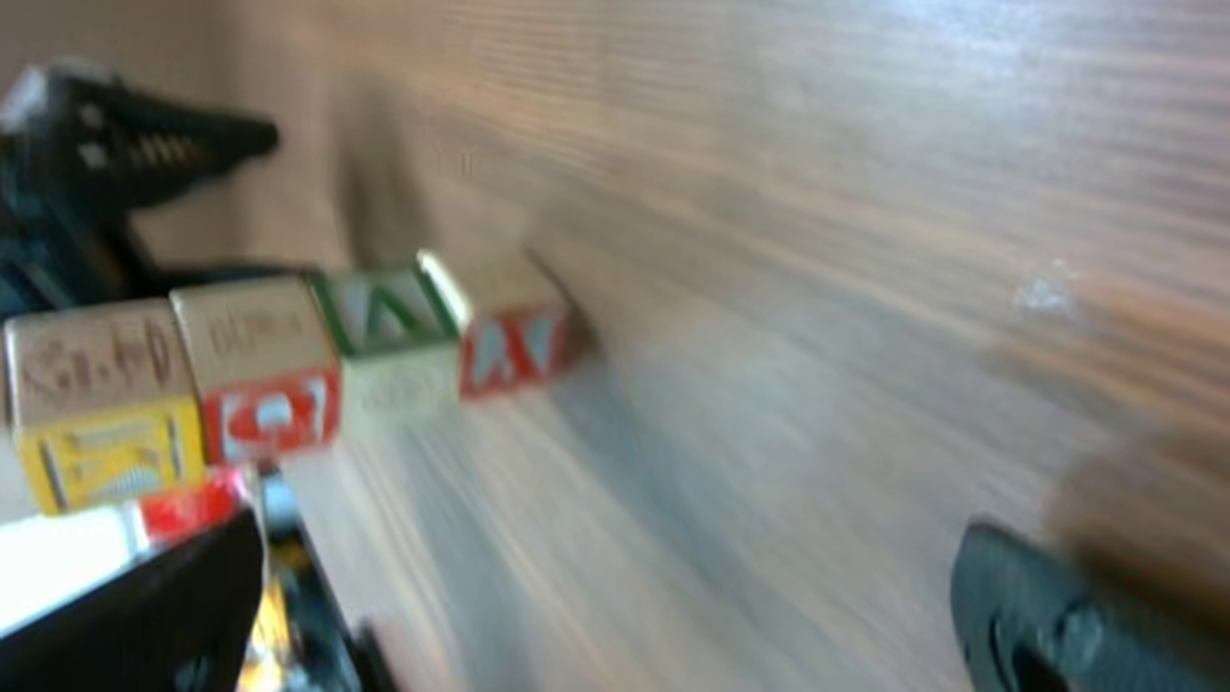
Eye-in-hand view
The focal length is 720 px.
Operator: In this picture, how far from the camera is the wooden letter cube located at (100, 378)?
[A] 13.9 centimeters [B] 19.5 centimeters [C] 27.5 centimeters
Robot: A
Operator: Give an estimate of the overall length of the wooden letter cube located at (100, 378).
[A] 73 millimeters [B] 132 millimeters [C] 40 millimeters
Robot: C
